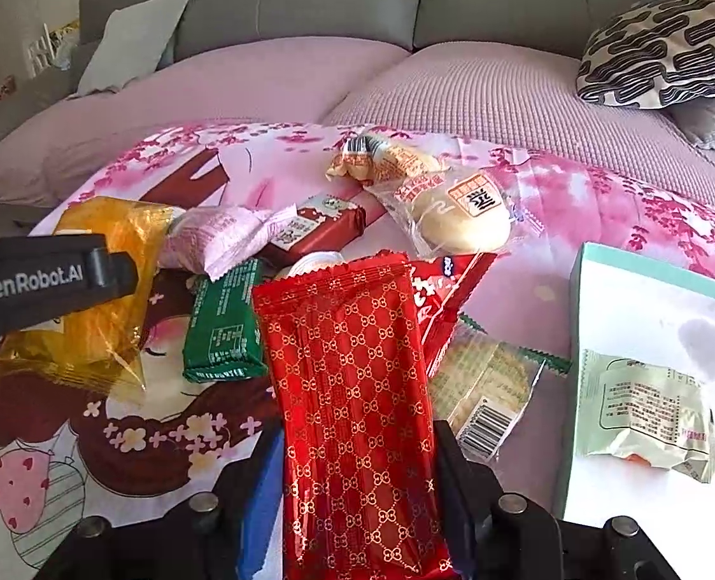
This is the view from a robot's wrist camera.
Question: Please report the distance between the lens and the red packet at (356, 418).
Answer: 11.0 centimetres

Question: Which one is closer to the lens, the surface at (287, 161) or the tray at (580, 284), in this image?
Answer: the tray at (580, 284)

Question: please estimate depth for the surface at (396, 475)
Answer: 9.9 centimetres

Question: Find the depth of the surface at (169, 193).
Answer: 33.1 centimetres

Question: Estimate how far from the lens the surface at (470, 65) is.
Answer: 55.9 centimetres

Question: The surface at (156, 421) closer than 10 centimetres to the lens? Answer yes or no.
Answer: no

